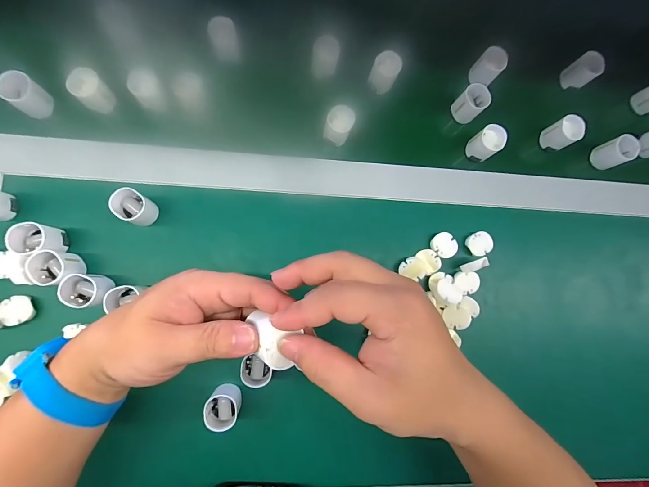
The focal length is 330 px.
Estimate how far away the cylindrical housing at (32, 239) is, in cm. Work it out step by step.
Opposite edges: (4, 239), (66, 236)
Actual size ~ 5.8 cm
Size in the image = sqrt((66 - 4)**2 + (239 - 236)**2) = 62 px
Depth = focal length * actual size / size in the image = 330 * 5.8 / 62 = 30.9 cm
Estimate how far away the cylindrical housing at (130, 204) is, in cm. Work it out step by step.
Opposite edges: (111, 193), (154, 222)
Actual size ~ 5.0 cm
Size in the image = sqrt((154 - 111)**2 + (222 - 193)**2) = 52 px
Depth = focal length * actual size / size in the image = 330 * 5.0 / 52 = 31.7 cm
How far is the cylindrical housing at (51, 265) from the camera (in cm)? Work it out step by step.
Opposite edges: (24, 272), (85, 262)
Actual size ~ 5.6 cm
Size in the image = sqrt((85 - 24)**2 + (272 - 262)**2) = 62 px
Depth = focal length * actual size / size in the image = 330 * 5.6 / 62 = 29.8 cm
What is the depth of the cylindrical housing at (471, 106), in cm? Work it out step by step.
Opposite edges: (453, 118), (487, 88)
Actual size ~ 5.3 cm
Size in the image = sqrt((487 - 453)**2 + (118 - 88)**2) = 45 px
Depth = focal length * actual size / size in the image = 330 * 5.3 / 45 = 38.9 cm
